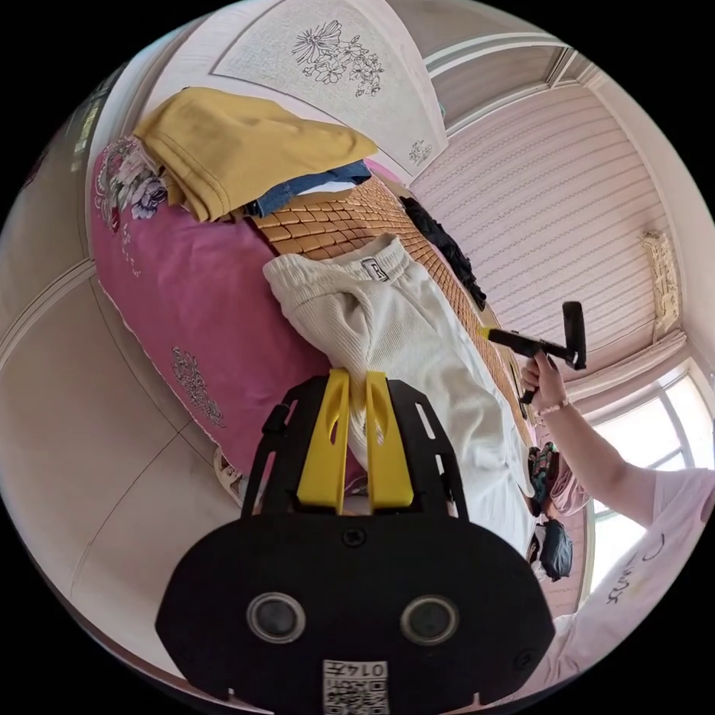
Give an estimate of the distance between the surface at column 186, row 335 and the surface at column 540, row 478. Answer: That's roughly 1.479 metres.
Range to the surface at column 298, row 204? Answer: It's about 0.298 metres away.
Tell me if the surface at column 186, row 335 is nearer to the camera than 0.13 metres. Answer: No
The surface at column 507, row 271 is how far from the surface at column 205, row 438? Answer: roughly 2.601 metres
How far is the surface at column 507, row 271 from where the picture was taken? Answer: Looks like 1.772 metres.
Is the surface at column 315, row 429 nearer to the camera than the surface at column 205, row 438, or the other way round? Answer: The surface at column 315, row 429, it seems.
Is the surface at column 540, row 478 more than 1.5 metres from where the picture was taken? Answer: No
